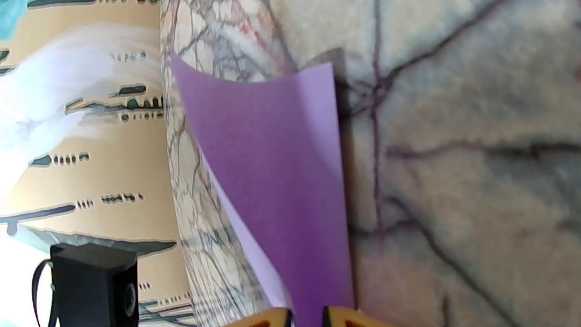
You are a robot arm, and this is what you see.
The distance from the fingertips to the thin pale lavender paper sheet at (269,138) is 5.3 centimeters.
